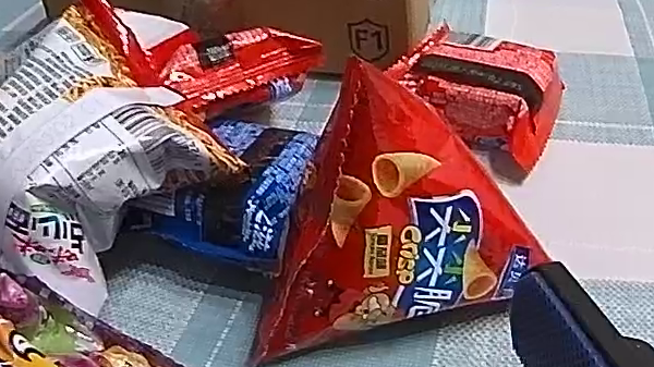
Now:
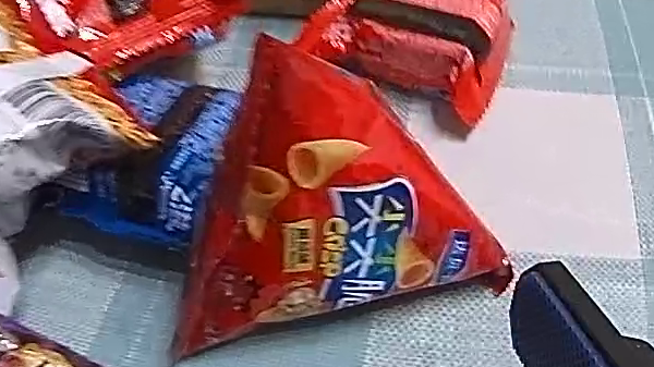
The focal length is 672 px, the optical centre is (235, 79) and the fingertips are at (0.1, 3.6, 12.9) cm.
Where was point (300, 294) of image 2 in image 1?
[376, 300]
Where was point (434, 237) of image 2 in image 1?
[497, 252]
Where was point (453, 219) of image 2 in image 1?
[514, 236]
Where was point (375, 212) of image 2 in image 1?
[446, 223]
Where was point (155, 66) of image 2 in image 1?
[236, 112]
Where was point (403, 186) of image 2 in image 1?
[471, 200]
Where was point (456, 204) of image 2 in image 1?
[516, 223]
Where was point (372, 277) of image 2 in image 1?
[441, 286]
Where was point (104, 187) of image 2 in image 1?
[190, 212]
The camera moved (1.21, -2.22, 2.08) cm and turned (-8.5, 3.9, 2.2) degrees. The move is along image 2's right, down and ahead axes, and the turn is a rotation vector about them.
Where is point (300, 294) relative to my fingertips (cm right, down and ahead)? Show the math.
Same point in image 1: (376, 300)
Lens distortion: large, but it has little effect on this depth
Corrected for the turn = (376, 300) rotated by (8.5, -3.9, -2.2) degrees = (331, 188)
Disparity in y = 188 - 294 = -106 px
Pixels from centre = 188 - 79 = 109 px
Depth = (focal length · move down - pixels from centre · move ahead) / disparity = (672 · (-2.22) - 109 · 2.08) / (-106) = (-1491.84 - 226.72) / (-106) = -1718.56 / (-106) = 16.2 cm
Right of the camera ≈ 1.6 cm
Down from the camera ≈ 5.4 cm
Offset = (right, down, depth) - fingertips = (1.6, 5.4, 16.2) - (0.1, 3.6, 12.9) = (1.5, 1.8, 3.3) cm
If I closed now, would that point be between the fingertips? no
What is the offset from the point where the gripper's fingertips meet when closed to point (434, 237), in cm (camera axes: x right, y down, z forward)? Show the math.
Same point in image 1: (497, 252)
Lens distortion: large, but it has little effect on this depth
Corrected for the turn = (497, 252) rotated by (8.5, -3.9, -2.2) degrees = (444, 137)
Disparity in y = 137 - 237 = -100 px
Pixels from centre = 137 - 79 = 58 px
Depth = (focal length · move down - pixels from centre · move ahead) / disparity = (672 · (-2.22) - 58 · 2.08) / (-100) = (-1491.84 - 120.64) / (-100) = -1612.48 / (-100) = 16.1 cm
Right of the camera ≈ 5.0 cm
Down from the camera ≈ 4.0 cm
Offset = (right, down, depth) - fingertips = (5.0, 4.0, 16.1) - (0.1, 3.6, 12.9) = (4.9, 0.4, 3.2) cm
If I closed now, would that point be between the fingertips? no
